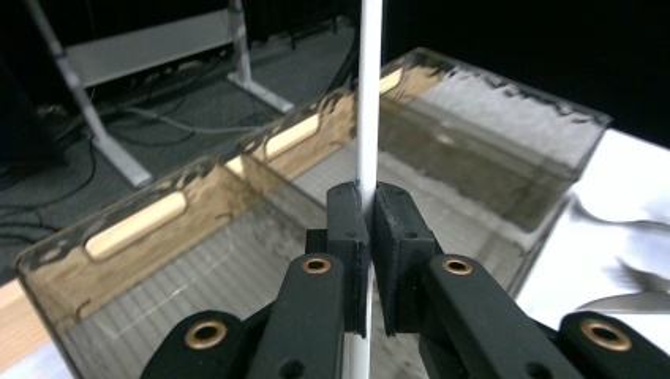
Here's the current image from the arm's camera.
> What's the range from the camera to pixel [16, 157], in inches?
I'd say 42.0 inches.
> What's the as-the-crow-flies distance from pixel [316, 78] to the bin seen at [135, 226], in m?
I get 1.754 metres.
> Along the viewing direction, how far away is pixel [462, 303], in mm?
Maybe 60 millimetres.
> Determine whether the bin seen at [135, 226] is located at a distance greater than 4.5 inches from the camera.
yes
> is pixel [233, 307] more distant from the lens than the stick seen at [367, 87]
yes
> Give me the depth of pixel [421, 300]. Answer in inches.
Pixel [421, 300] sits about 3.0 inches away.
